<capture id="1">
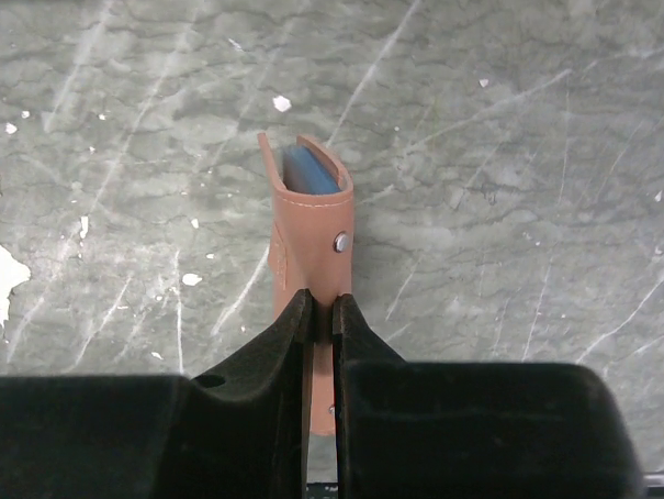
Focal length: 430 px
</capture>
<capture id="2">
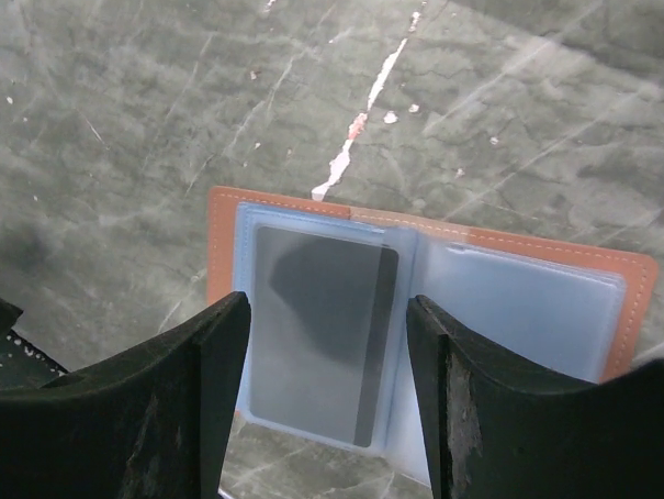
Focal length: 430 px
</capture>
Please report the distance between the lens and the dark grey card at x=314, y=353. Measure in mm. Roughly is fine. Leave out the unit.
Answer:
174
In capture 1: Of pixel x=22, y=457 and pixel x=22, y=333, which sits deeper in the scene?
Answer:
pixel x=22, y=333
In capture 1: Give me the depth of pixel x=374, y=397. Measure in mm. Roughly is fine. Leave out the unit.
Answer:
37
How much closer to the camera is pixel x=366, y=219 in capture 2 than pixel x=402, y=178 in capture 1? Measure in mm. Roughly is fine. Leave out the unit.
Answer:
54
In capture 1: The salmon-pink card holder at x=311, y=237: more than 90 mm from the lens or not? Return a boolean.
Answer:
true
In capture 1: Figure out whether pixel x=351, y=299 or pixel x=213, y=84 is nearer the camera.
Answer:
pixel x=351, y=299
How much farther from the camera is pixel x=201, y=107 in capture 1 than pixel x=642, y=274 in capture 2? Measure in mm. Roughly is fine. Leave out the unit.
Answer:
51
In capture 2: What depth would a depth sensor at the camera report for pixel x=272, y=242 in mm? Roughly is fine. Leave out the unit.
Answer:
170
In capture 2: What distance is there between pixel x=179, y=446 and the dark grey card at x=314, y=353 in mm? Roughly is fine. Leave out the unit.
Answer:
91
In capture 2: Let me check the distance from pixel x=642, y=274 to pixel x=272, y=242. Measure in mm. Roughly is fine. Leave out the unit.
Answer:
130
